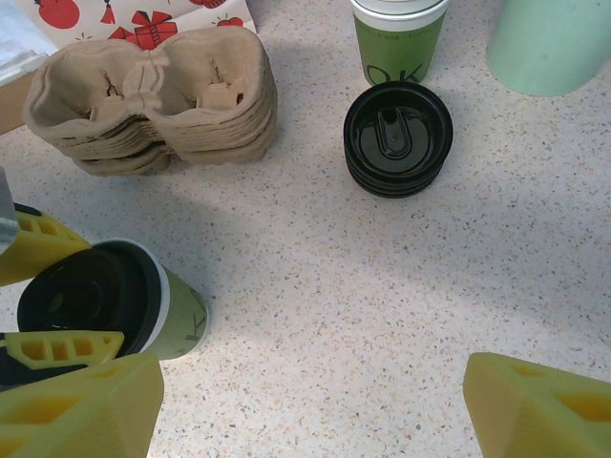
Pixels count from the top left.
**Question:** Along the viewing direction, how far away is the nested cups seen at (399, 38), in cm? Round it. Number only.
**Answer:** 31

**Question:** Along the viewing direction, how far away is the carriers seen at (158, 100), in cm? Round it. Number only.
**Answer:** 32

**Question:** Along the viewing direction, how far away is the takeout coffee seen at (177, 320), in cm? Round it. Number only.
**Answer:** 26

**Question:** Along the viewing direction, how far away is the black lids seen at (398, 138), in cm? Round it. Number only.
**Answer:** 33

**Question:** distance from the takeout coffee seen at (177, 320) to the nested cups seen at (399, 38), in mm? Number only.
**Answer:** 284

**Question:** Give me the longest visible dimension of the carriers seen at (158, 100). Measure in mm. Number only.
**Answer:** 219

